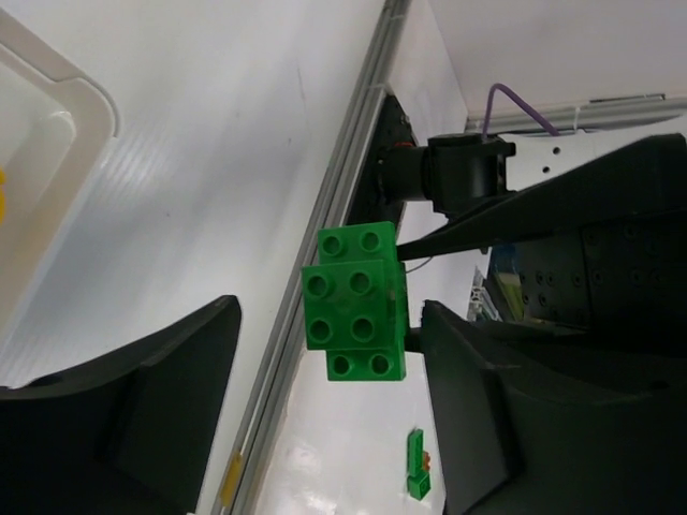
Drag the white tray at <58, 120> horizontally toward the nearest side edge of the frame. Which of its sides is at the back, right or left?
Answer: right
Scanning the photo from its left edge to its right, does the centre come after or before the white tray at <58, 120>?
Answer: after
